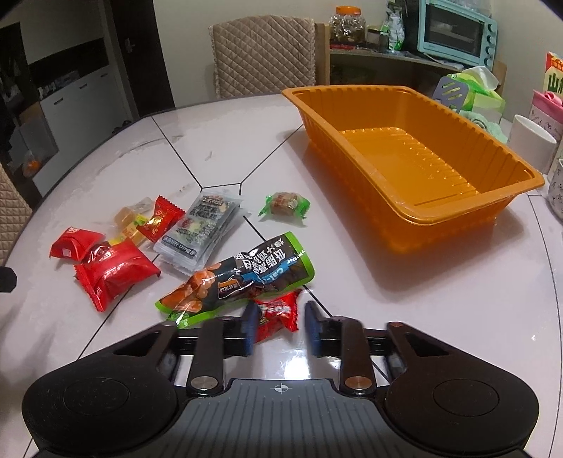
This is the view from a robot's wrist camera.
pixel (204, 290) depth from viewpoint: 16.3 centimetres
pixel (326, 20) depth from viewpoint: 89.6 centimetres
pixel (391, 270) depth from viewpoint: 19.3 centimetres
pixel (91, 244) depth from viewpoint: 21.8 centimetres
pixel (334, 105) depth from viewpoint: 32.5 centimetres
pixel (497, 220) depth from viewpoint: 21.9 centimetres
